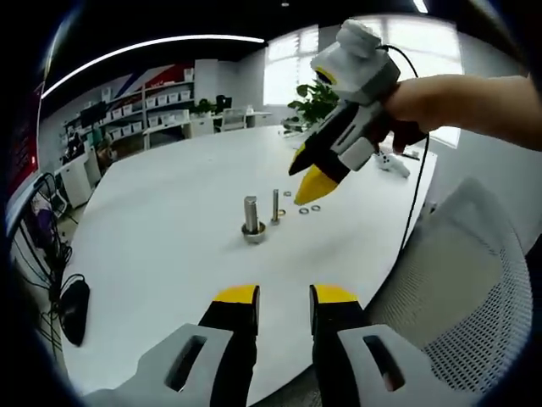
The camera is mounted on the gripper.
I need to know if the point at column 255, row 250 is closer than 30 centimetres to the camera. Yes
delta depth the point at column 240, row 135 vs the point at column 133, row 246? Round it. ~78 centimetres
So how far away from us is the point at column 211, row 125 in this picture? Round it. ~279 centimetres
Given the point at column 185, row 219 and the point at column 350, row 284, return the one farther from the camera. The point at column 185, row 219
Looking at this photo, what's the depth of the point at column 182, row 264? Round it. ~21 centimetres
